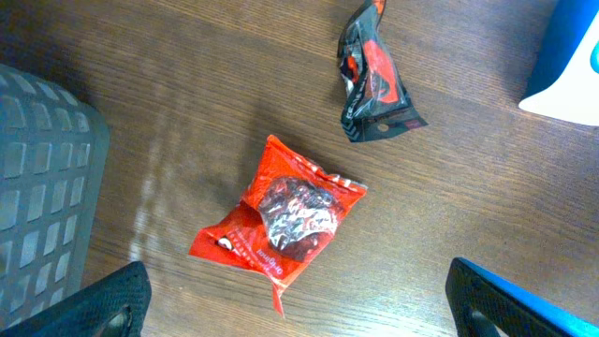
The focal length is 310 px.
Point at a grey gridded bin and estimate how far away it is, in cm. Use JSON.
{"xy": [52, 127], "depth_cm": 22.8}
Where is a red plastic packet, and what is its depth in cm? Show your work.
Location: (275, 232)
Opposite edges: (244, 268), (315, 164)
Size in the image = √((315 − 244)² + (268 − 164)²) = 126 px
Real size ≈ 11.3 cm
Depth = focal length × real size / size in the image = 310 × 11.3 / 126 = 27.8 cm
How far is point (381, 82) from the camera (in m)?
0.27
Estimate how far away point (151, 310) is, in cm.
33.4
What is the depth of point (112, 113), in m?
0.32
